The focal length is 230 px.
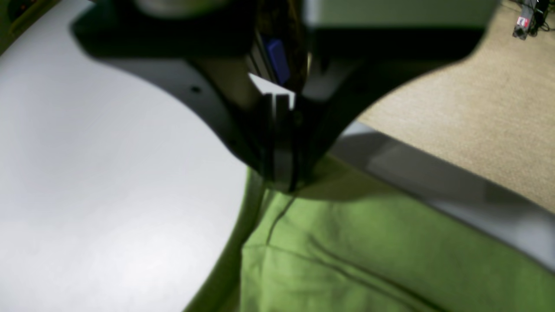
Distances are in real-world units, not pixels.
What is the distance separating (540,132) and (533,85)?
173 mm

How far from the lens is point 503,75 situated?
76.3 centimetres

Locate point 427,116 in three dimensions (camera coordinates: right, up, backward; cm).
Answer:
(52.5, 13.7, -82.4)

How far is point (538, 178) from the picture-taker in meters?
0.612

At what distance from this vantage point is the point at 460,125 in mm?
764

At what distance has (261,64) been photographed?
58.0cm

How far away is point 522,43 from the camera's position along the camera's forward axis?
0.782m

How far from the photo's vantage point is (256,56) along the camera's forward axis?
0.561m

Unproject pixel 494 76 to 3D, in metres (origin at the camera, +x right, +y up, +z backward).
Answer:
(0.722, 0.264, -0.774)

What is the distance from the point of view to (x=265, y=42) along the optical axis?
1.802 feet

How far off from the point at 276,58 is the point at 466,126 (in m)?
0.648

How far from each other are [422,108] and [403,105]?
6.1 cm

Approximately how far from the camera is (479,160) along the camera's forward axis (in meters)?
0.697

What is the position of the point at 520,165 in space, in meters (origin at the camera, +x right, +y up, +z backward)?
(0.674, -0.027, -0.644)

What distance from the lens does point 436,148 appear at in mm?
767
